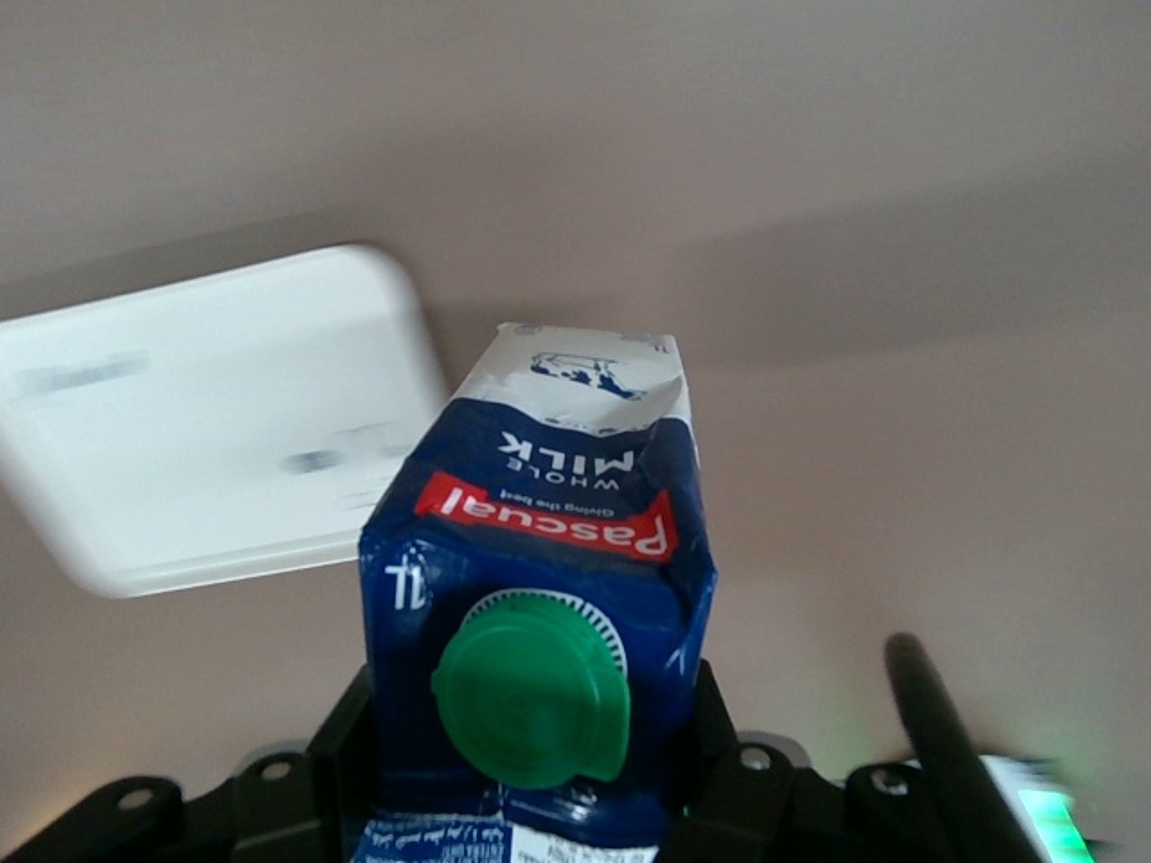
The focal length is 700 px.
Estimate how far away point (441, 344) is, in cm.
44.3
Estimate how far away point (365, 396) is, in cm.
45.7
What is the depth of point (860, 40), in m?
0.358
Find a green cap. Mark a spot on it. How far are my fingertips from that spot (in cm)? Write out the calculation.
Where the fingertips would meet: at (534, 687), depth ≈ 16.4 cm
Green cap: at (533, 696), depth ≈ 11.5 cm
Forward = object depth - fingertip depth = 11.5 - 16.4 = -4.9 cm
Right of the fingertips ≈ 0.3 cm
Down from the fingertips ≈ -1.6 cm
Total distance = √(forward² + right² + down²) = √((-4.9)² + 0.3² + (-1.6)²) = 5.2 cm
